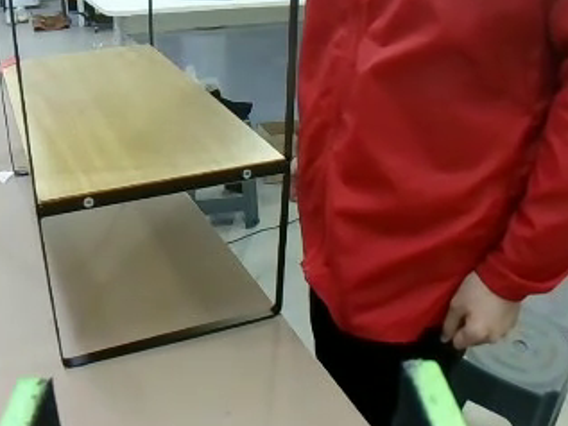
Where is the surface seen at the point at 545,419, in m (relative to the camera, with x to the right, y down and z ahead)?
(0.503, 0.388, 1.119)

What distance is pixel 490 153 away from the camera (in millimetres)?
576

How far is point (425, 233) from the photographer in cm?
62.4

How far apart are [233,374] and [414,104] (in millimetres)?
293

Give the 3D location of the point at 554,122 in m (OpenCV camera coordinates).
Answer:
(0.234, -0.076, 0.521)

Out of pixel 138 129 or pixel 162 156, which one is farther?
pixel 138 129

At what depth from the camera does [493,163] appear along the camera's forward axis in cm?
57.4

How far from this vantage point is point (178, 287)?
2.081ft

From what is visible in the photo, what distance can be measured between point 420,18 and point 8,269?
1.582ft

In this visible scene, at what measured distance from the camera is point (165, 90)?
26.15 inches

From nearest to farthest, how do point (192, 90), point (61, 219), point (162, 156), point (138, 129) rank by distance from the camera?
point (162, 156)
point (138, 129)
point (192, 90)
point (61, 219)

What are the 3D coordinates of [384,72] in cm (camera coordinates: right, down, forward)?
(9.5, -13.0, 59.1)

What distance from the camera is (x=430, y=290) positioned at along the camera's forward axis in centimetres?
64.8

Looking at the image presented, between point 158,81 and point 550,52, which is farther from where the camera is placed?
point 158,81

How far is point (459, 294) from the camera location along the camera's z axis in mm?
632

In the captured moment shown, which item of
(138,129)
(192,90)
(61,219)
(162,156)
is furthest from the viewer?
(61,219)

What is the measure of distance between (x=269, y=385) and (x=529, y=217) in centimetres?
26.7

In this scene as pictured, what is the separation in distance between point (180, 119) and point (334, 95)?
0.607 feet

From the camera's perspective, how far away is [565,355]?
117.4cm

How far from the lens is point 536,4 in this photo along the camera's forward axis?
507 mm

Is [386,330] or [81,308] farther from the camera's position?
[386,330]

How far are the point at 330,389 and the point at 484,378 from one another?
69.8 cm

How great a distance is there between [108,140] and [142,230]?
0.20m
